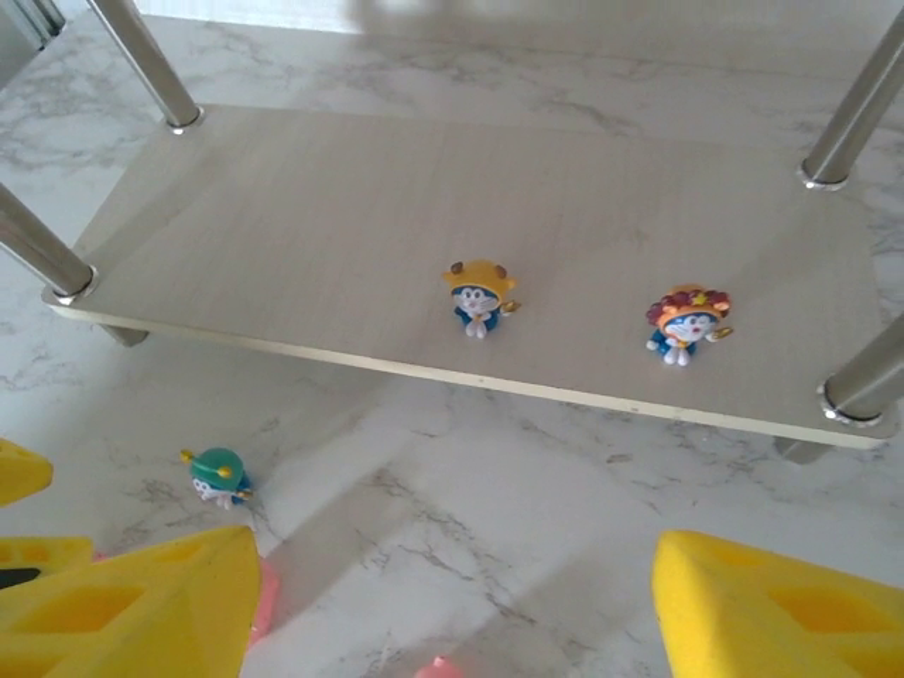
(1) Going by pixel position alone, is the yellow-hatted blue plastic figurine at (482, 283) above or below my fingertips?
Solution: The yellow-hatted blue plastic figurine at (482, 283) appears above the fingertips in the image.
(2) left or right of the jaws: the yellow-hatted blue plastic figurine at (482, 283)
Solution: Right, I think.
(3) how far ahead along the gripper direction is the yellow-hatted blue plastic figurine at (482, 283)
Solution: 7.9 inches from the fingertips.
